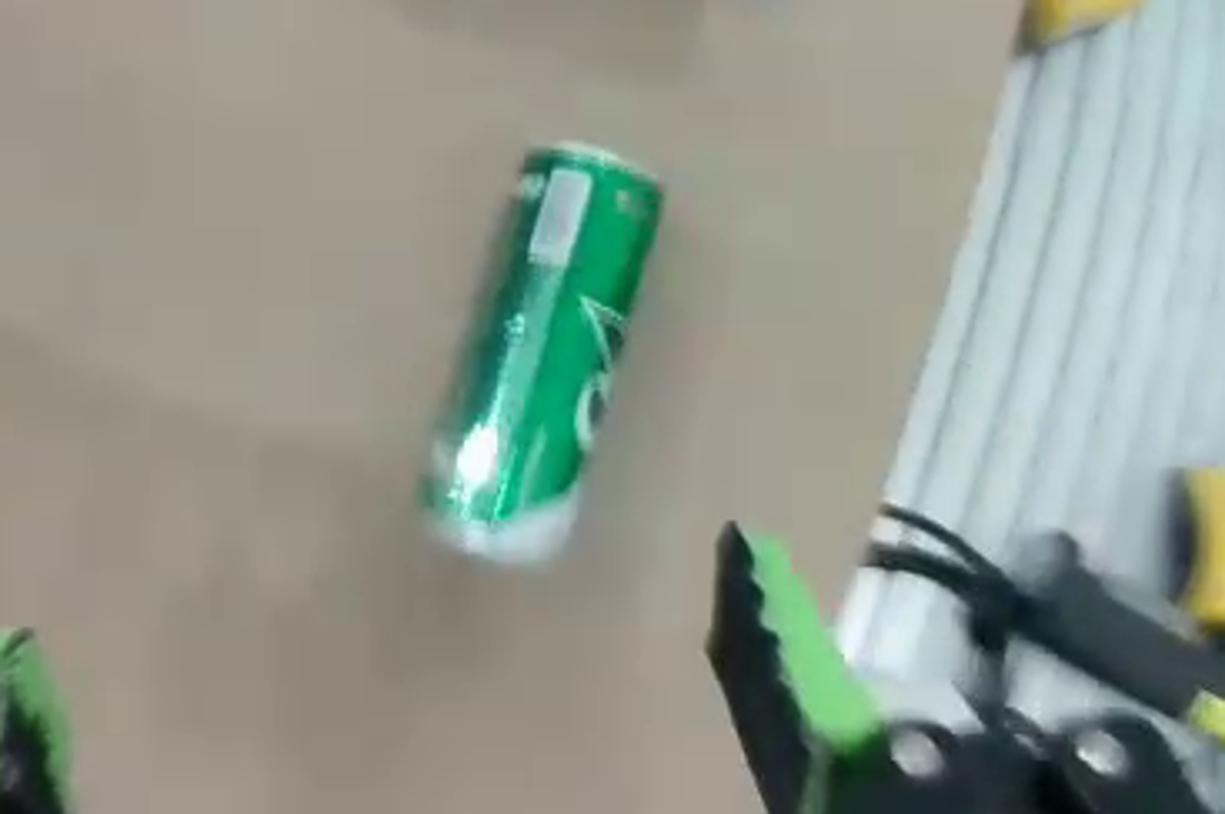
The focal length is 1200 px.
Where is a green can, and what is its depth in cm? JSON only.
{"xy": [575, 235], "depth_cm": 39.4}
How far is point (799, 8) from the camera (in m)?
0.462
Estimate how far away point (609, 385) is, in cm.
43.4
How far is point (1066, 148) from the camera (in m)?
0.599
